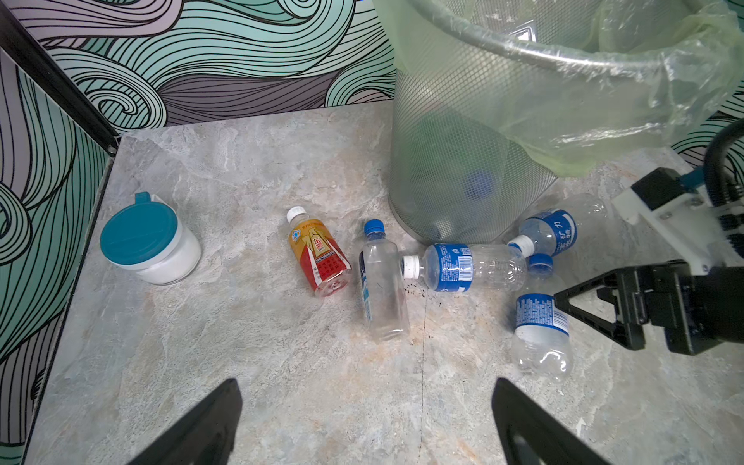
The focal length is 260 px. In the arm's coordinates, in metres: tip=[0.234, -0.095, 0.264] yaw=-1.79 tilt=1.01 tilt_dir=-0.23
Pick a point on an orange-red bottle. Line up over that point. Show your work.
Orange-red bottle: pixel (319, 254)
Going straight down, the gripper lands at: (357, 403)
Gap right in the picture ≈ -0.053 m
Gap up in the picture ≈ 0.157 m
Picture right, in the arm's axes = (cos(yaw), sin(yaw)) = (cos(-1.79), sin(-1.79)) = (-0.217, -0.976)
Picture up, in the arm's axes = (-sin(yaw), cos(yaw)) = (0.976, -0.217)
Move = gap right × picture right + gap up × picture up = -0.053 × (-0.217, -0.976) + 0.157 × (0.976, -0.217) = (0.165, 0.018) m
Target = tip + move = (0.234, -0.095) + (0.165, 0.018) = (0.399, -0.077) m
Distance to move = √(0.165² + 0.018²) = 0.166 m
Already lined up (within 0.02 m)? 0.166 ≥ 0.02, so no
